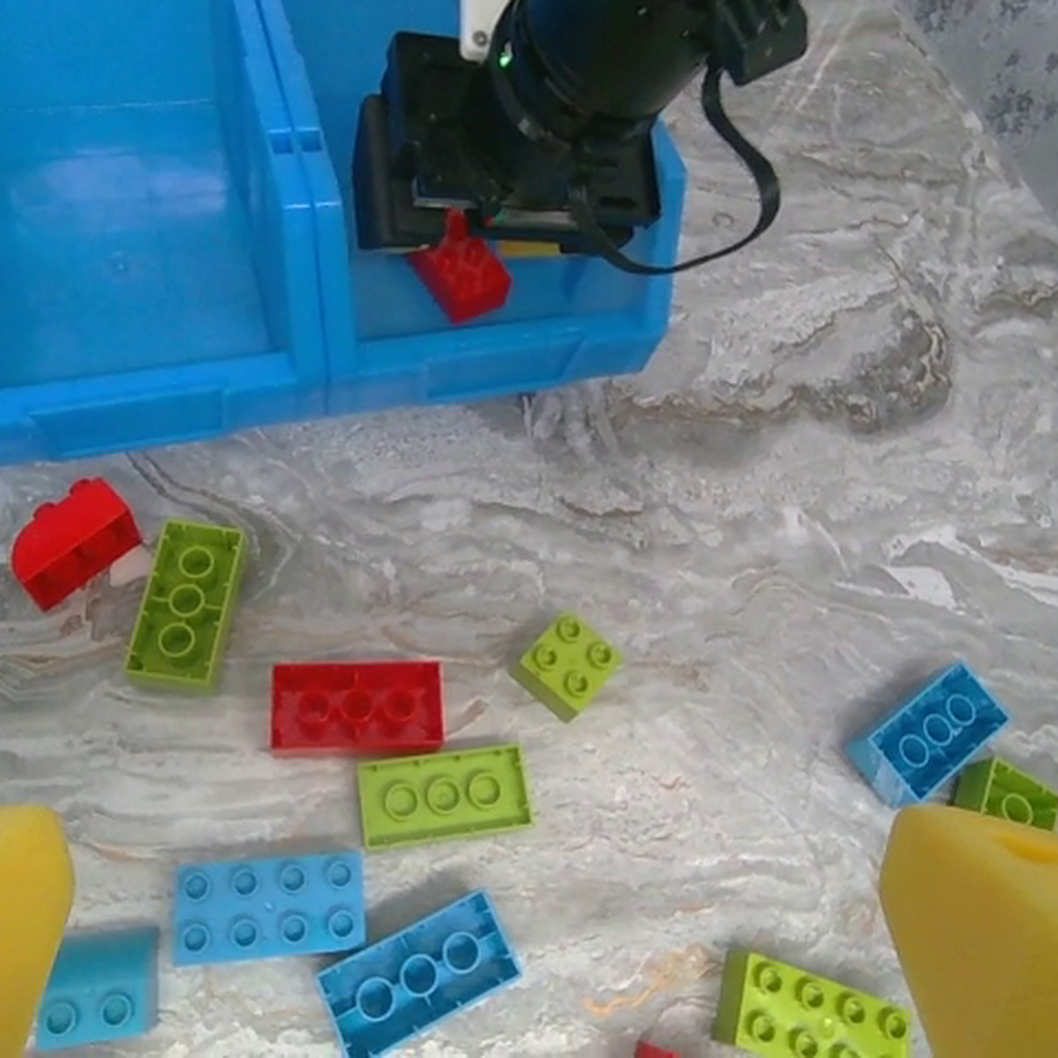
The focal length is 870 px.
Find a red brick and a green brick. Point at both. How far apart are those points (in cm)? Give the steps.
Red brick: at (358, 706), depth ≈ 32.8 cm
Green brick: at (446, 796), depth ≈ 32.8 cm
Gap across the image ≈ 4.8 cm
Depth gap = 32.8 − 32.8 = 0.0 cm
Distance = √(gap across the image² + depth gap²) = √(4.8² + 0.0²) = 4.8 cm
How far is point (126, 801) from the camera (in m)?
0.32
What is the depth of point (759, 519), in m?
0.41
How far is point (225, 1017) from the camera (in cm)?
29.2
